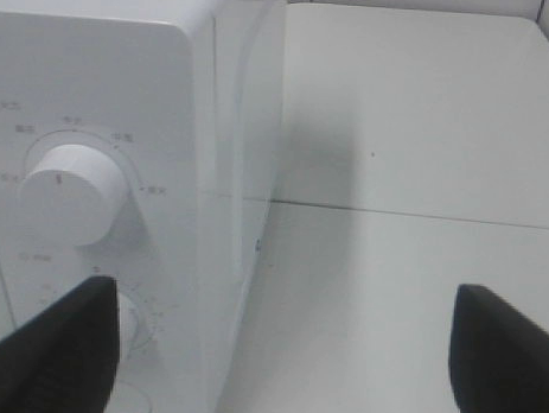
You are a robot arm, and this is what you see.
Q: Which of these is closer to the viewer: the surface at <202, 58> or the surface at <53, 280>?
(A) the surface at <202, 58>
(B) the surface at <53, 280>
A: A
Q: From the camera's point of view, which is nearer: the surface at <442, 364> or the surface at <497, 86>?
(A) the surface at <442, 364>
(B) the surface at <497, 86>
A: A
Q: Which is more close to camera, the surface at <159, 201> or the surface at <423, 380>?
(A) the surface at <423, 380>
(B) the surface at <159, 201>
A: B
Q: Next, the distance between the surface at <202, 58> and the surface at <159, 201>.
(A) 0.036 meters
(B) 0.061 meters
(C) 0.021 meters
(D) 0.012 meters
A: B
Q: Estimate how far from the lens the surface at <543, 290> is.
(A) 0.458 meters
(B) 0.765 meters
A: A
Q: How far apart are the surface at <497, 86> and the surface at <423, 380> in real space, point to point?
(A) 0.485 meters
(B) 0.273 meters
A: A
